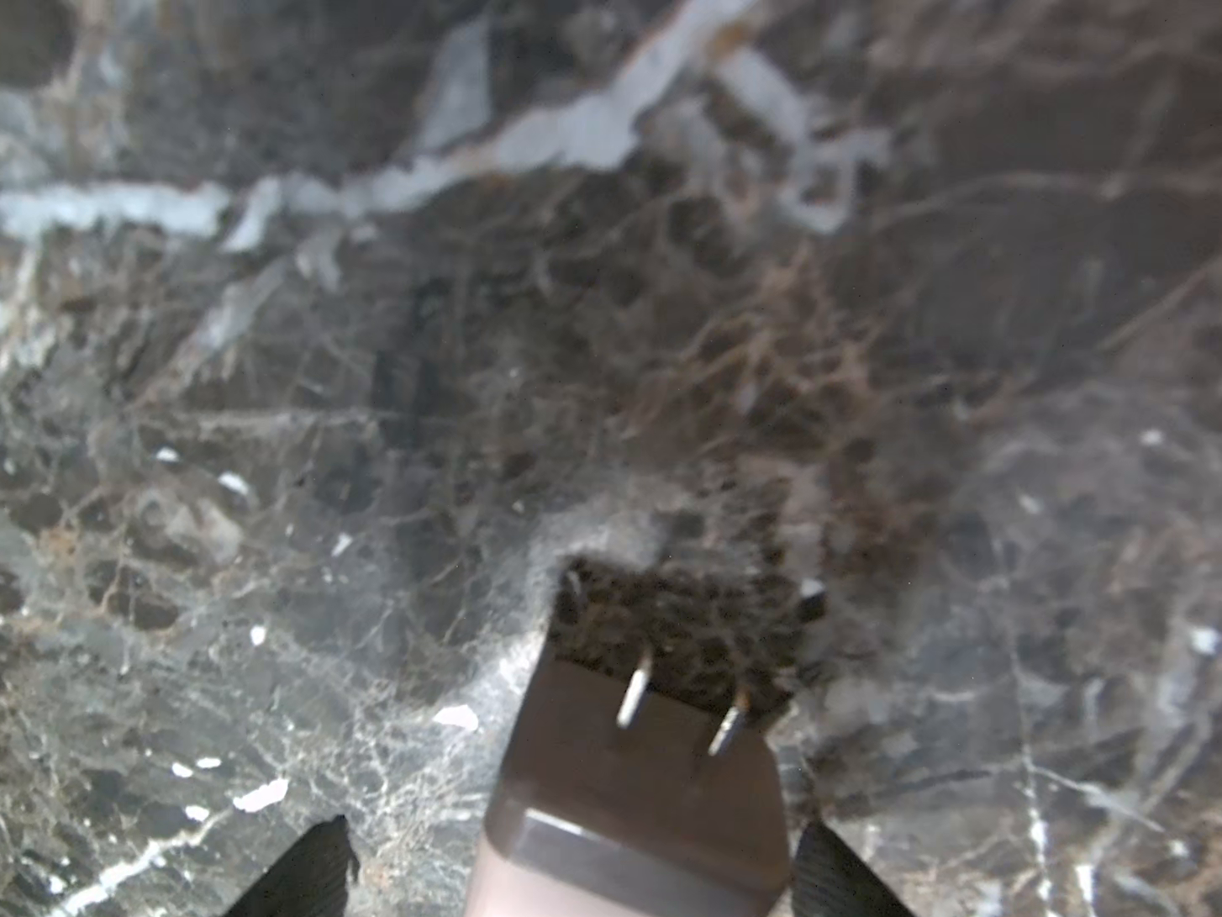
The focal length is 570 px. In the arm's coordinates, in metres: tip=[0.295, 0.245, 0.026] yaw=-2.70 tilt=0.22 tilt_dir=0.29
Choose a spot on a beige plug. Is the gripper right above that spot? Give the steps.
Beige plug: at (628, 811)
Where the gripper would land: (568, 835)
Gap right in the picture: about 0.010 m
Gap up in the picture: about 0.019 m
Picture right, in the arm's axes = (cos(yaw), sin(yaw)) = (cos(-2.70), sin(-2.70)) = (-0.904, -0.427)
Picture up, in the arm's axes = (-sin(yaw), cos(yaw)) = (0.427, -0.904)
Move = gap right * picture right + gap up * picture up = 0.010 * (-0.904, -0.427) + 0.019 * (0.427, -0.904) = (-0.001, -0.021) m
Target = tip + move = (0.295, 0.245) + (-0.001, -0.021) = (0.294, 0.224) m
Length of the move = sqrt((-0.001)^2 + (-0.021)^2) = 0.021 m
Lined up (within 0.02 m)? 0.021 >= 0.02, so no
